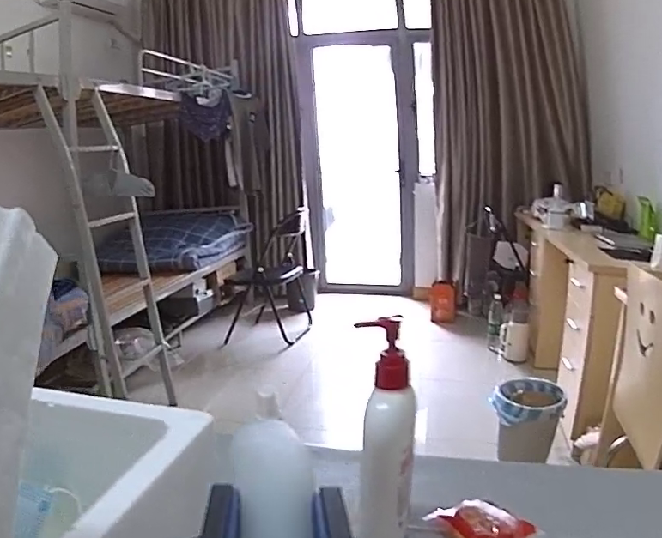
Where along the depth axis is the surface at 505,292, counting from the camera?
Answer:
3.119 m
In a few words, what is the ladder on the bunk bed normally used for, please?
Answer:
Climbing to the upper bunk.
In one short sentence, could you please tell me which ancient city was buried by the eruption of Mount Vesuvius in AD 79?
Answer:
Pompeii was buried by the eruption of Mount Vesuvius in AD 79.
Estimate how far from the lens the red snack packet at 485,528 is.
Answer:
0.385 m
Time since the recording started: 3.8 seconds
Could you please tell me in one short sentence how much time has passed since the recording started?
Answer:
3.8 seconds have passed since the recording started.
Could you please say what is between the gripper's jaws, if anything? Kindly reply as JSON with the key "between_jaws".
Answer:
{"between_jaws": "whitish plastic bottle"}
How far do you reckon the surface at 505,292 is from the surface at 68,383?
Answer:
2.506 m
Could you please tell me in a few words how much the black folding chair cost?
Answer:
Can't tell from the photo.
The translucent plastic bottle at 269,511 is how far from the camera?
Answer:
0.109 m
